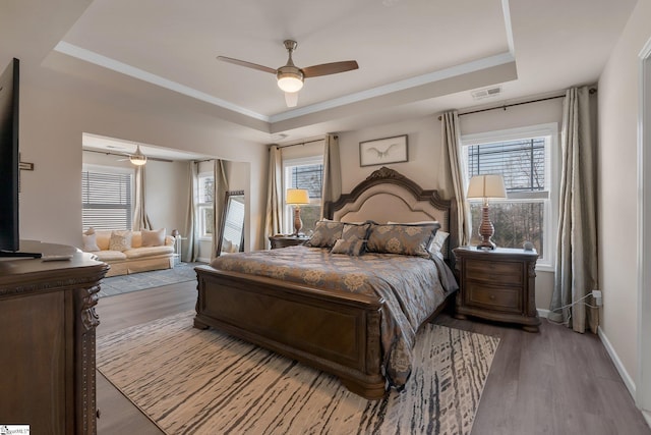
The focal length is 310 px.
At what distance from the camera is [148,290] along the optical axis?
15.8 feet

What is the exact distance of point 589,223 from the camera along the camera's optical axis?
3162 mm

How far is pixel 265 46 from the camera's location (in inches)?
118

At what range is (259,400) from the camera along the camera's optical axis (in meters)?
2.02

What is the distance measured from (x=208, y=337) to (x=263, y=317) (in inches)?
30.0

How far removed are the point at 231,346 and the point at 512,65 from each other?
3860 millimetres

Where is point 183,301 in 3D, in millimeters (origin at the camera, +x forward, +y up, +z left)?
(4281, -1150, 1956)

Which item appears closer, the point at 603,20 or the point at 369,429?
the point at 369,429

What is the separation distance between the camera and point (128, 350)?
8.91ft

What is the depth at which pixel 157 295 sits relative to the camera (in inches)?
178

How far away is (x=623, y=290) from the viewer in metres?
2.35

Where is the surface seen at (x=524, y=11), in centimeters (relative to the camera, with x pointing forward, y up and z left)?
(210, 139, -134)

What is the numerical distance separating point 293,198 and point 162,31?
281cm

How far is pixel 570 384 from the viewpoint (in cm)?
217

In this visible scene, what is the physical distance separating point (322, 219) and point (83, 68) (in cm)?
341

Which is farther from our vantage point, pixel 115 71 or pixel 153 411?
pixel 115 71

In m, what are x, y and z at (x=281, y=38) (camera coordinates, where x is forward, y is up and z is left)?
(2.87, 1.65, 0.41)

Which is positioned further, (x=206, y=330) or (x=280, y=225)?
(x=280, y=225)

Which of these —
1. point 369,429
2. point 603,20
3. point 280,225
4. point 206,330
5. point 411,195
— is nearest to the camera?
point 369,429

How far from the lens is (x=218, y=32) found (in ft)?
9.11

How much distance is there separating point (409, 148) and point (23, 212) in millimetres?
4589

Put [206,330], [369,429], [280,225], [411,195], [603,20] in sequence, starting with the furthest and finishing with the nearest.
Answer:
1. [280,225]
2. [411,195]
3. [206,330]
4. [603,20]
5. [369,429]

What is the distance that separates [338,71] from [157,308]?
3.52 meters
